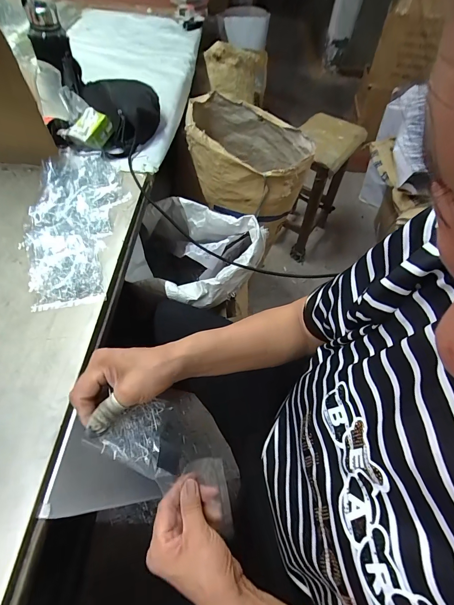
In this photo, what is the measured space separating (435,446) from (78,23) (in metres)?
1.715

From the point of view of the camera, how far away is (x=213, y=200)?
3.090ft

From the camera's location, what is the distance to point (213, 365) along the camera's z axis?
0.377 metres

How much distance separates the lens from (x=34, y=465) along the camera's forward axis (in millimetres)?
330

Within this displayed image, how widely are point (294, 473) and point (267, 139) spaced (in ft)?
3.217

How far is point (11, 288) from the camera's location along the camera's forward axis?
0.456 m

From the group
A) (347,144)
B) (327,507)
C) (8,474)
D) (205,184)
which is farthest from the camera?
(347,144)

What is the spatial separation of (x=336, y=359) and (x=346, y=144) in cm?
122.0

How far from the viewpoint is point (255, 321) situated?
42.2 cm

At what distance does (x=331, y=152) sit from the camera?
1.234 meters

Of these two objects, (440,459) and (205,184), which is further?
(205,184)

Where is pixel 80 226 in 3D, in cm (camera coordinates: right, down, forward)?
(-24.2, -12.6, 52.3)

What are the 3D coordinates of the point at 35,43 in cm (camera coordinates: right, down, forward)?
(-45.3, -61.4, 74.7)

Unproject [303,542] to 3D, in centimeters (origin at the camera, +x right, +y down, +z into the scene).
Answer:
(7.2, 22.4, 29.5)

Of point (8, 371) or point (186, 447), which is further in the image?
point (186, 447)

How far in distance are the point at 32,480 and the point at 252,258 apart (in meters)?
0.501

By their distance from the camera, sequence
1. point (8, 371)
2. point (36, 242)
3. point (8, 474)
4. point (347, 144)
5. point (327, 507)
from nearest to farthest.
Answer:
point (327, 507), point (8, 474), point (8, 371), point (36, 242), point (347, 144)

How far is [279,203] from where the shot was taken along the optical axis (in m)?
0.916

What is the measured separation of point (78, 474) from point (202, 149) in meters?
0.791

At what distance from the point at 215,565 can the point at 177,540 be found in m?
0.042

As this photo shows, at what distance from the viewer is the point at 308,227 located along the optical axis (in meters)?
1.522

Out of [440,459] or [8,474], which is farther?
[8,474]

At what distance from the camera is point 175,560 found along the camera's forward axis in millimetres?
294
